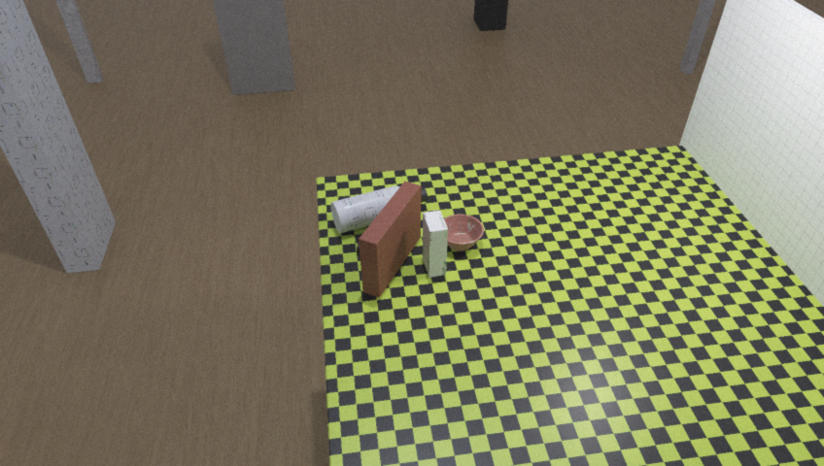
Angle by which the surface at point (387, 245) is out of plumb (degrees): 0
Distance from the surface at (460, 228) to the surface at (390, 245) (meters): 0.195
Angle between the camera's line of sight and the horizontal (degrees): 41
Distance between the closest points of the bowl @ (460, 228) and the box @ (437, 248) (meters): 0.011
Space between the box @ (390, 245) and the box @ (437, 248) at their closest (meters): 0.027
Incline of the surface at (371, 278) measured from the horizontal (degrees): 90
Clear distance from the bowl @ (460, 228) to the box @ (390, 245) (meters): 0.034
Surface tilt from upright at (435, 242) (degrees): 0
